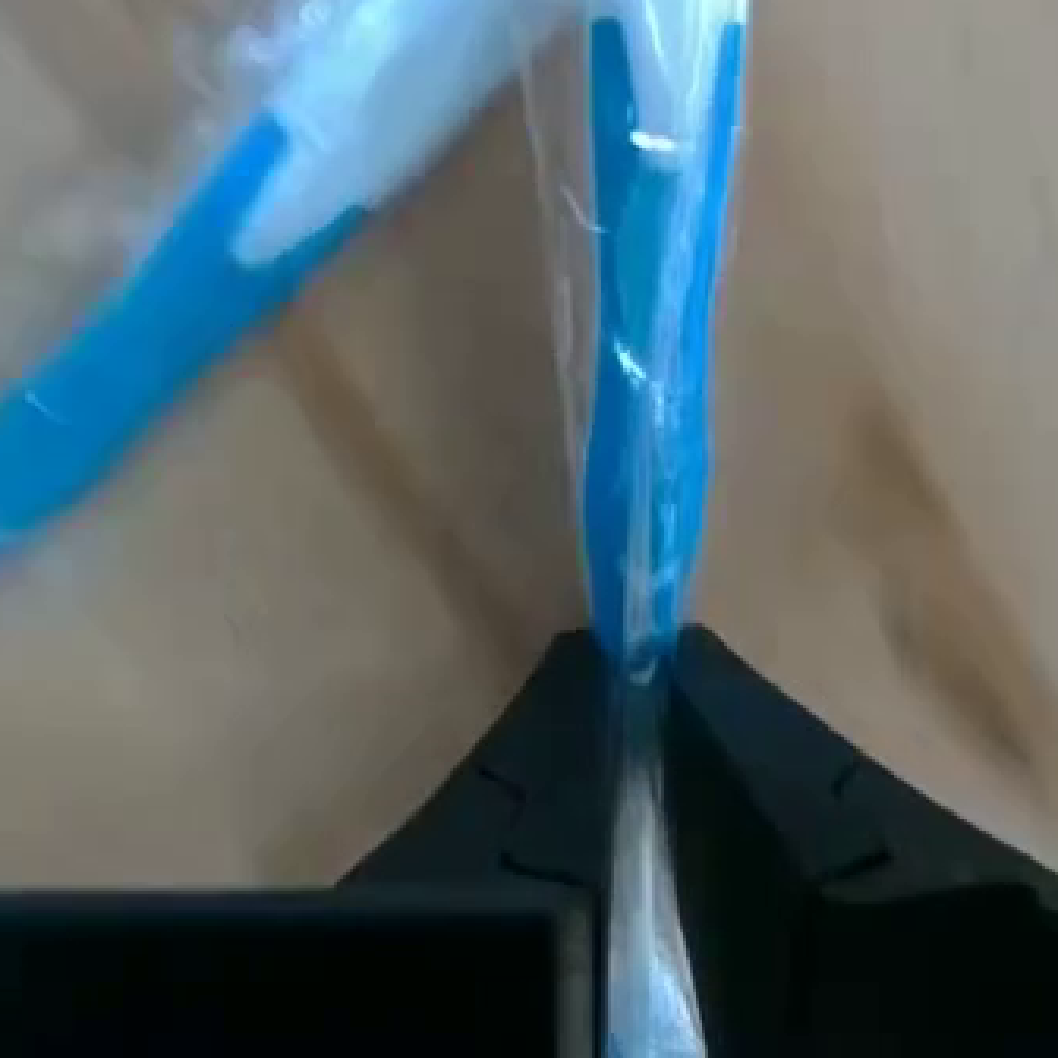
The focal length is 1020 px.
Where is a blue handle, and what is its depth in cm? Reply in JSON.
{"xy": [61, 429], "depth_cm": 10.2}
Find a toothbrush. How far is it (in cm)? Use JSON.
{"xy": [404, 64], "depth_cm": 9.3}
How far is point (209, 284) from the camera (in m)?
0.098
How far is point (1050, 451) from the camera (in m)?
0.106
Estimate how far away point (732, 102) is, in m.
0.096
